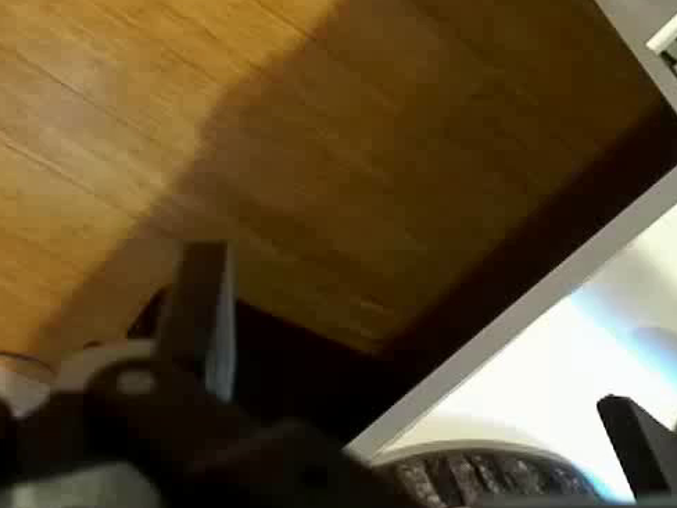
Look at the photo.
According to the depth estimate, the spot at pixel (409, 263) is 1.7 m from the camera.
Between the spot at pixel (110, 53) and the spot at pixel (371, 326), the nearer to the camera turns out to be the spot at pixel (110, 53).
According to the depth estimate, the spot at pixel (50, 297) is 1.7 m from the camera.
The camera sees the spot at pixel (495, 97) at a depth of 1.5 m.
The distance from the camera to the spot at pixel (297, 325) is 1.7 m.
